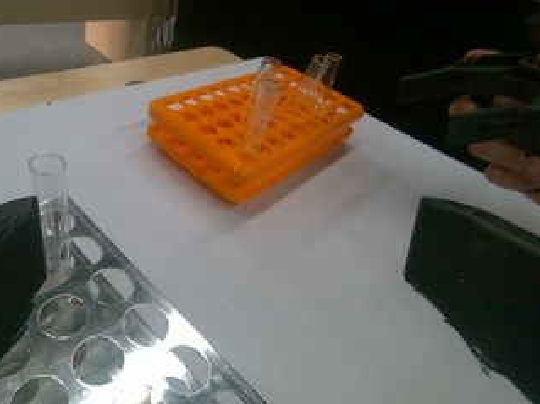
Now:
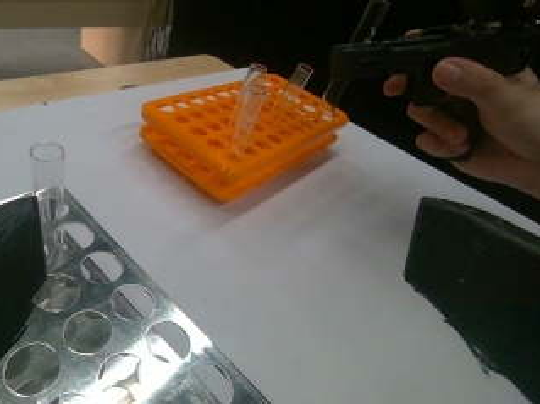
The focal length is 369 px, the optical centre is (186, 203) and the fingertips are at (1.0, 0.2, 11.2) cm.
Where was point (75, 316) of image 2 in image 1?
[84, 342]
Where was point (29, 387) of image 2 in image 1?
out of view
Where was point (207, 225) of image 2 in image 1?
[219, 228]
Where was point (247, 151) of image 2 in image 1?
[261, 149]
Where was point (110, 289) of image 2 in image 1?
[121, 311]
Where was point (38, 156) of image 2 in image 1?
[37, 168]
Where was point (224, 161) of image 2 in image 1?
[236, 161]
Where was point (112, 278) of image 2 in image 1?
[123, 295]
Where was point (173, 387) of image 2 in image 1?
out of view
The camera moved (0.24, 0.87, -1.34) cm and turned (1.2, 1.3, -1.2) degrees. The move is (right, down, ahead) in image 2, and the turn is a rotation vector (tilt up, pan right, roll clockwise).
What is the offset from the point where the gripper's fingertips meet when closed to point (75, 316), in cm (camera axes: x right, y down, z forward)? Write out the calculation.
In image 1: (84, 342)
Lens distortion: small
With the camera's turn undone = (84, 342) rotated by (-1.2, -1.3, 1.2) degrees = (71, 350)
Shift in y = 350 − 316 = 34 px
Pixels from centre = 350 − 203 = 147 px
Depth = (focal length × move down − pixels from centre × move ahead) ÷ shift = (369 × 0.87 − 147 × (-1.34)) ÷ 34 = (321.03 − (-196.98)) ÷ 34 = 518.01 ÷ 34 = 15.2 cm
Right of the camera = (x − centre x) × depth ÷ focal length = (75 − 186) × 15.2 ÷ 369 = -4.6 cm
Down from the camera = (y − centre y) × depth ÷ focal length = (316 − 203) × 15.2 ÷ 369 = 4.7 cm
From the fingertips = (right, down, depth) − fingertips = (-4.6, 4.7, 15.2) − (1.0, 0.2, 11.2) = (-5.6, 4.5, 4.0) cm
Is that point where the fingertips would close? no
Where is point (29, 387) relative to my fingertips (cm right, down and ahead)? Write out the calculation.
In image 1: out of view, so can't triangulate
Depth by eye ≈ 12.6 cm
Right of the camera = (x − centre x) × depth ÷ focal length = (29 − 186) × 12.6 ÷ 369 = -5.4 cm
Down from the camera = (y − centre y) × depth ÷ focal length = (387 − 203) × 12.6 ÷ 369 = 6.3 cm
From the fingertips = (right, down, depth) − fingertips = (-5.4, 6.3, 12.6) − (1.0, 0.2, 11.2) = (-6.4, 6.1, 1.4) cm
Is that point where the fingertips would close? no
